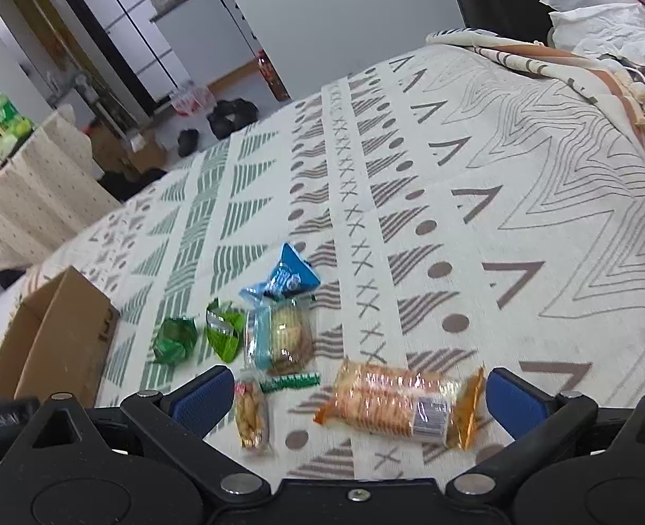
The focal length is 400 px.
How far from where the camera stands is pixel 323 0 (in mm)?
1243

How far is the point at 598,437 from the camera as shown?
0.228 ft

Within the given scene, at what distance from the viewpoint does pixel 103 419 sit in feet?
0.259

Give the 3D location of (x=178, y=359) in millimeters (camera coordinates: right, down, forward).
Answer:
(-134, 88, 342)

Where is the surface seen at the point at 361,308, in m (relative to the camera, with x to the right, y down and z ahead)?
(0.029, 0.034, 0.296)

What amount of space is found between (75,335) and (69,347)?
0.020 meters

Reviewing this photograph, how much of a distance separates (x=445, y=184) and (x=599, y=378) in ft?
0.690

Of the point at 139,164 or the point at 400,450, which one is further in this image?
the point at 139,164

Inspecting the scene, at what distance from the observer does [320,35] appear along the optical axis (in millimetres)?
1356

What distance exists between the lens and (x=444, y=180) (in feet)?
1.087

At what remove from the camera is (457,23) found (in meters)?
1.295

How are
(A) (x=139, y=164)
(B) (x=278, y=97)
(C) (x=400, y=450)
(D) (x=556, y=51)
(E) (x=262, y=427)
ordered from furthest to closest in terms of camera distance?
(A) (x=139, y=164) > (B) (x=278, y=97) > (D) (x=556, y=51) > (E) (x=262, y=427) > (C) (x=400, y=450)

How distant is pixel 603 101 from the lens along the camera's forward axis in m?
0.247

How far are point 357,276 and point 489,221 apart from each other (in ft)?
0.372

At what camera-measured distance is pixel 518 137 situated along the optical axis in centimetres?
29.8

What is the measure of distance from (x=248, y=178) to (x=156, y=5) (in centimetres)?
270.4

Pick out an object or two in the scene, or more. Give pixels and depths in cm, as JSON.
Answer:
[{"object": "orange cracker pack", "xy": [401, 402], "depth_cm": 20.4}]

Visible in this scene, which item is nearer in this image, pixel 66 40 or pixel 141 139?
pixel 141 139
